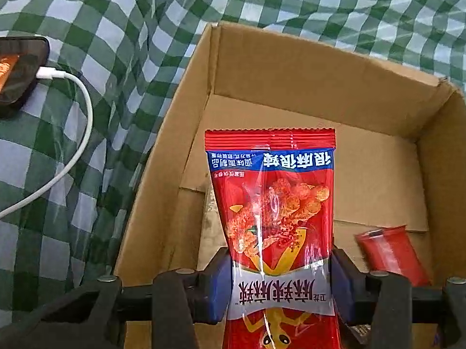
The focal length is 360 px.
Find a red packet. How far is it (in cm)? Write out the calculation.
Pixel: (277, 214)
Opposite edges: (227, 243), (332, 240)
Apparent size = √((332 - 227)² + (243 - 240)²) = 105 px
Real size ≈ 4.6 cm
Depth = focal length · real size / apparent size = 360 · 4.6 / 105 = 15.8 cm
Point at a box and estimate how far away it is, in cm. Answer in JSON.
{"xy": [456, 157], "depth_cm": 34.6}
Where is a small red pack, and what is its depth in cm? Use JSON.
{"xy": [391, 257], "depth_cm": 33.0}
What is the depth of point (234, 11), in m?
0.55
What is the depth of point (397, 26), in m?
0.54
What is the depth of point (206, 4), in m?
0.52
